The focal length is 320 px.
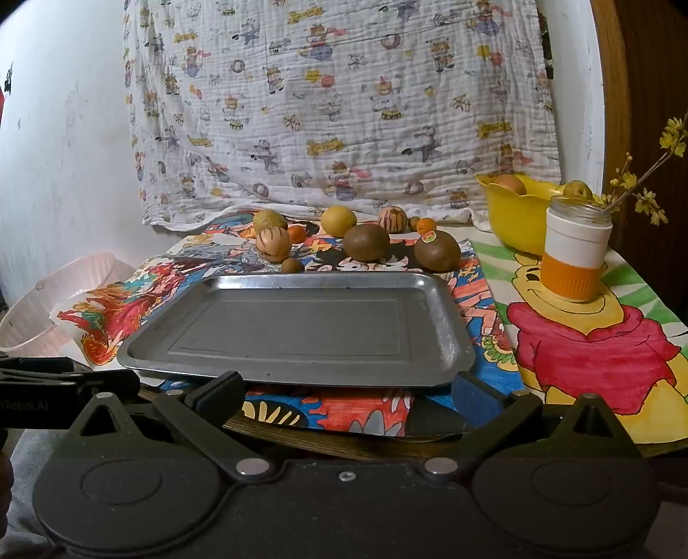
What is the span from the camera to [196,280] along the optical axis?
0.413m

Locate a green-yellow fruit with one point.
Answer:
(269,220)

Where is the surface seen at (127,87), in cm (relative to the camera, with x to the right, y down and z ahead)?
(-61.7, -58.5, 59.6)

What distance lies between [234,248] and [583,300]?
0.531 meters

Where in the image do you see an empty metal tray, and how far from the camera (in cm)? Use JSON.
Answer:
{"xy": [301, 327], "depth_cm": 30.2}

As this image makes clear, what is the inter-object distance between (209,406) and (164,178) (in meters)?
0.791

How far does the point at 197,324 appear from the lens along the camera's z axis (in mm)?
313

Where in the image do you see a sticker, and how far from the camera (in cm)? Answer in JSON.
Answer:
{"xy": [428, 236], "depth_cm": 39.4}

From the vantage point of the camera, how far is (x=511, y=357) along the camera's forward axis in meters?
0.211

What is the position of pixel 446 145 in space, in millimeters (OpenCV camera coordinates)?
(175, -268, 507)

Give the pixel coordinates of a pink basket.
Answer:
(60, 297)

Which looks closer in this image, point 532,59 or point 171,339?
point 171,339

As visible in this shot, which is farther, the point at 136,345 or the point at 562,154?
the point at 562,154

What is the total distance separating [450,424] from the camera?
0.180 metres

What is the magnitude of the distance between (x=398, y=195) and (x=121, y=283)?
1.660 ft

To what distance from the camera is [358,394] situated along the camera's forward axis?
0.712 feet

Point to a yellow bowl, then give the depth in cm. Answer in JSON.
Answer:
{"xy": [514, 215], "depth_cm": 39.1}

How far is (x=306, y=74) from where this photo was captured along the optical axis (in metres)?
0.492

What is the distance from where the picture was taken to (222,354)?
26.6 centimetres

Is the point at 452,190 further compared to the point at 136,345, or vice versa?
the point at 452,190

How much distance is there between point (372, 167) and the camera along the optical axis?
21.87 inches

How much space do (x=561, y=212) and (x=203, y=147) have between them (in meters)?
0.700

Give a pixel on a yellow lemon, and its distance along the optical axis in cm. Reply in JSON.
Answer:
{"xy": [339, 220], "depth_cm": 52.1}
